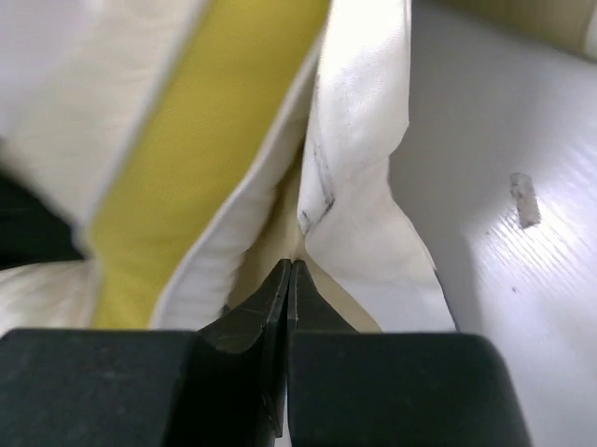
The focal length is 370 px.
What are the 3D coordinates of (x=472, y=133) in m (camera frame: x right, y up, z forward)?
(0.099, 0.052, 0.218)

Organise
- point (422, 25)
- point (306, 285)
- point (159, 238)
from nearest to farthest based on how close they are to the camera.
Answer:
point (306, 285) → point (159, 238) → point (422, 25)

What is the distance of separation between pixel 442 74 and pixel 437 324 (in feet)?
0.51

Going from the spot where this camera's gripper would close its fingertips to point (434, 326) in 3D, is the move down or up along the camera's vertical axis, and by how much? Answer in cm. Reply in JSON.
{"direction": "down", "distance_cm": 4.3}

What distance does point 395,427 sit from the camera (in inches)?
1.13

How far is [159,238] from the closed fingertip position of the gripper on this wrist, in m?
0.07

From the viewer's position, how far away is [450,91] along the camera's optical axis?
22.9cm

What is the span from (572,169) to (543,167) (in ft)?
0.04

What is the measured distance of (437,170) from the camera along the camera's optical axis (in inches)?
9.02

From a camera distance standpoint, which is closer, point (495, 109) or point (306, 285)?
point (306, 285)

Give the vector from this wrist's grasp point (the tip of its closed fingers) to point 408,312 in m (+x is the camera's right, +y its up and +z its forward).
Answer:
(0.066, -0.035, 0.068)

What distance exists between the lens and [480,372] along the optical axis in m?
0.03

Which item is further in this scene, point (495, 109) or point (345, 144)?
point (495, 109)

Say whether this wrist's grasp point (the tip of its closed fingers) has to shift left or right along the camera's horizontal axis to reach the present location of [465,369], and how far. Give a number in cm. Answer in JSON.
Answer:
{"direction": "right", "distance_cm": 2.0}

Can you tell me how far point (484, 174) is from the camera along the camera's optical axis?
0.695 feet

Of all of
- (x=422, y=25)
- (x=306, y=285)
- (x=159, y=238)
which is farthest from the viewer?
(x=422, y=25)

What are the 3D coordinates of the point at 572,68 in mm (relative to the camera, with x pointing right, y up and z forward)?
(140, 81, 191)

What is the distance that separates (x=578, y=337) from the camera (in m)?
0.18

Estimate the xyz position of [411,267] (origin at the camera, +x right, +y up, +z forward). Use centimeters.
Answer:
(6.2, -2.8, 21.6)

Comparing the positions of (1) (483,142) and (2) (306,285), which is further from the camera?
(1) (483,142)

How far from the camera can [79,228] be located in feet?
0.54

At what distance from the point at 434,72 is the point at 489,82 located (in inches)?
1.44

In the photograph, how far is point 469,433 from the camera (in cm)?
2.8

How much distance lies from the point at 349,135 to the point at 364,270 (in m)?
0.10

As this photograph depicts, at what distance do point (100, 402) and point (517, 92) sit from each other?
0.24 metres

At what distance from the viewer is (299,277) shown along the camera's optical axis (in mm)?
118

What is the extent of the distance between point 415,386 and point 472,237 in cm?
20.1
